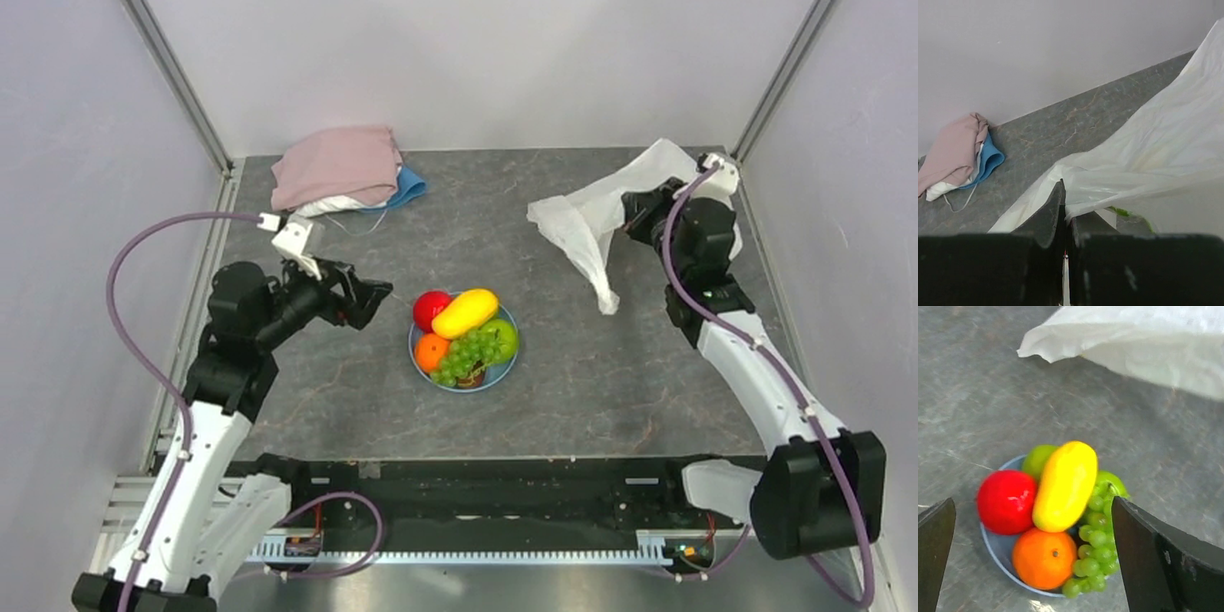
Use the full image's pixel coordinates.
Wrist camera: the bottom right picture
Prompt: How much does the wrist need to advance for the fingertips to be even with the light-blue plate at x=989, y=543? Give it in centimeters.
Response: Roughly 9.0 cm.

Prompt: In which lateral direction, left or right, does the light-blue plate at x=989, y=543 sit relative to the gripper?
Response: Going by the photo, left.

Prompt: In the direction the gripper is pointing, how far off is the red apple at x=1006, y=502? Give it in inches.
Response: 4.4 in ahead.

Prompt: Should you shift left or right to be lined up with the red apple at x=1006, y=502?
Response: Confirmed: left.

